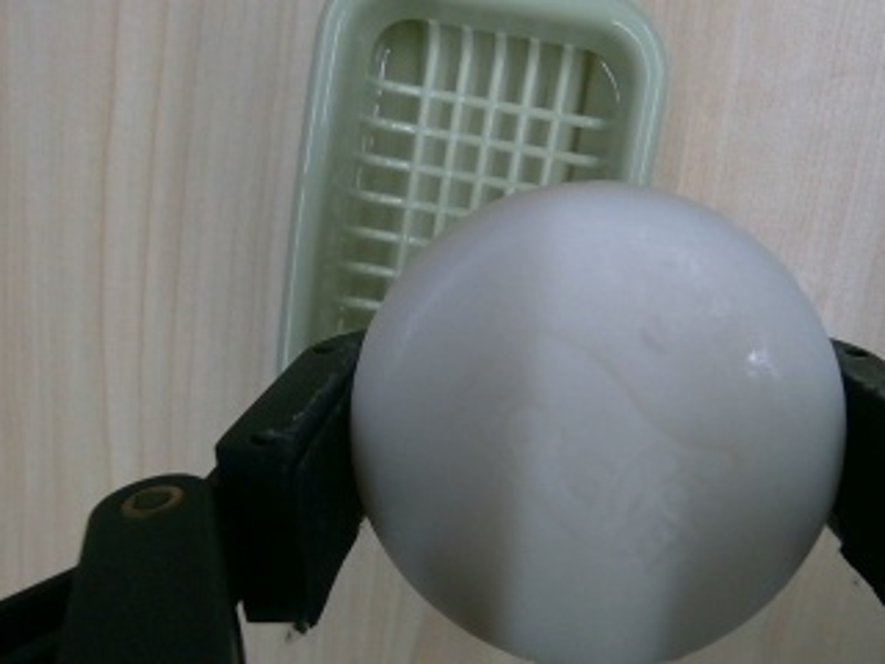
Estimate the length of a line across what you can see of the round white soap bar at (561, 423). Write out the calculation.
True size ≈ 6.1 cm
Endpoints: (352, 423), (842, 423)
Size in the image = 842 - 352 = 490 px
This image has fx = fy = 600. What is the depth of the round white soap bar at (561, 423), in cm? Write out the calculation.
Depth = focal length * true size / size in the image = 600 * 6.1 / 490 = 7.5 cm
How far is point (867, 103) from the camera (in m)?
0.167
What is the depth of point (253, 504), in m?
0.067
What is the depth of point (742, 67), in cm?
16.8
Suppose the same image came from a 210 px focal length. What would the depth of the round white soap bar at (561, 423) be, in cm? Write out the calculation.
Depth = focal length * true size / size in the image = 210 * 6.1 / 490 = 2.6 cm
